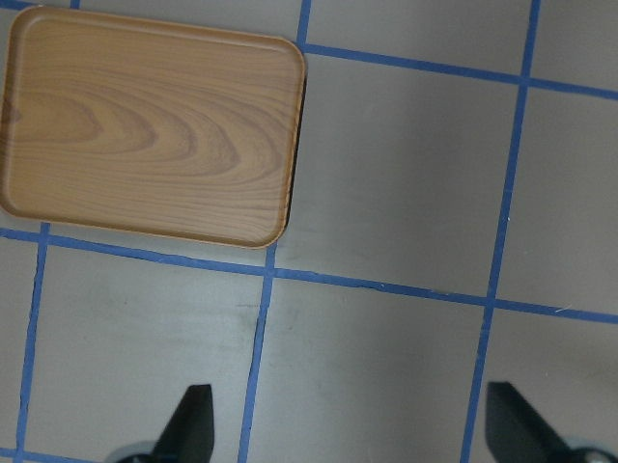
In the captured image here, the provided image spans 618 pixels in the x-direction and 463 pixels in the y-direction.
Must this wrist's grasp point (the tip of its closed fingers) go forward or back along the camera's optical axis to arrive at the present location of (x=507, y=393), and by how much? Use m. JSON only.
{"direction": "back", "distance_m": 0.025}

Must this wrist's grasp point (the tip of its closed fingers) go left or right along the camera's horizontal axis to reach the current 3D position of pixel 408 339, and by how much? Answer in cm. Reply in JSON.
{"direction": "right", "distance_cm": 9.2}

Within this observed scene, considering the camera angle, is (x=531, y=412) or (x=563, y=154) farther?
(x=563, y=154)

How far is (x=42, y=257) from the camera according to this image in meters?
0.479

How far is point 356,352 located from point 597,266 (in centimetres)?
27.9

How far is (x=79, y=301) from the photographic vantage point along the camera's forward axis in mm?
481

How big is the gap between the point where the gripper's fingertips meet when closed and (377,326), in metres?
0.334

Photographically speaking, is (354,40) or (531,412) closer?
(531,412)

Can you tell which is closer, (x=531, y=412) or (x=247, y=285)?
(x=531, y=412)

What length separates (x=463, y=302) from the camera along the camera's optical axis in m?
0.487

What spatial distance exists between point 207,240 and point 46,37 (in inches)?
10.73

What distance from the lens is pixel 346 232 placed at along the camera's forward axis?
48.2cm

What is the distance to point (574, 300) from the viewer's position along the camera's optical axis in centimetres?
48.8

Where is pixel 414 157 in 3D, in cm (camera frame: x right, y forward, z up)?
(10.9, 48.1, 7.9)

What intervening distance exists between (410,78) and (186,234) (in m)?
0.292

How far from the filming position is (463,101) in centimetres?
47.9

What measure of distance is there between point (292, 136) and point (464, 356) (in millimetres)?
304

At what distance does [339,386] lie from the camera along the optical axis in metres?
0.488

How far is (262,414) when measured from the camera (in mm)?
488

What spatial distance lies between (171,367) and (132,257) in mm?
127

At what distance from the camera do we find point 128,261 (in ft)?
1.574

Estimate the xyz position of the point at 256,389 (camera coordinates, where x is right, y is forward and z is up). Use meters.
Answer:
(-0.062, 0.487, -0.173)

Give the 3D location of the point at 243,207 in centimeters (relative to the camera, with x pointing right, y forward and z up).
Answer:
(-7.4, 47.7, 2.4)

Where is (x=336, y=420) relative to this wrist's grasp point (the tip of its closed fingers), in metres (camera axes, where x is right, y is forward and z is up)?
(0.014, 0.329, -0.149)

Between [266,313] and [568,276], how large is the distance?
0.332 m
